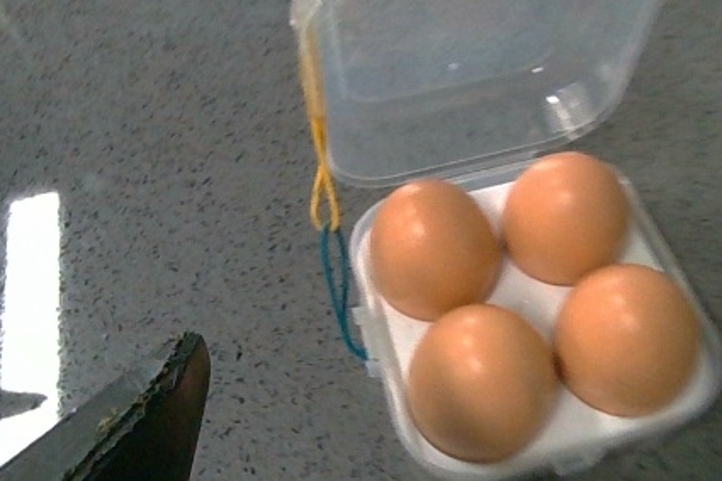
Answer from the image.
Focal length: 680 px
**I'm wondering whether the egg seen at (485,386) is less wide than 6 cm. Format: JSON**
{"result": true}

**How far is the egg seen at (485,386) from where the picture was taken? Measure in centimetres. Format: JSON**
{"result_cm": 17.8}

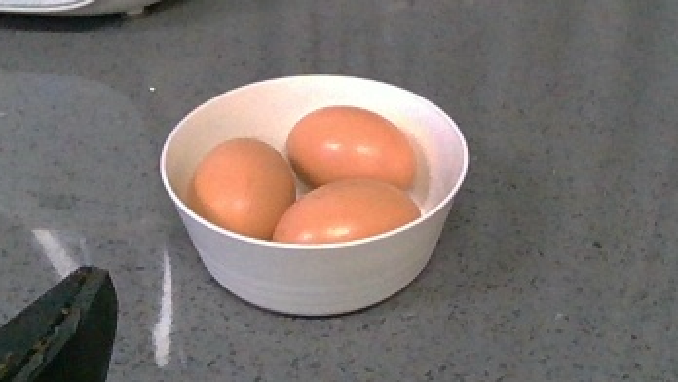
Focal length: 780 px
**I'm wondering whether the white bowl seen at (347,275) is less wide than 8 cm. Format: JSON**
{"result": false}

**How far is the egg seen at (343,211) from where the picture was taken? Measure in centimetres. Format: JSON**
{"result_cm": 27.9}

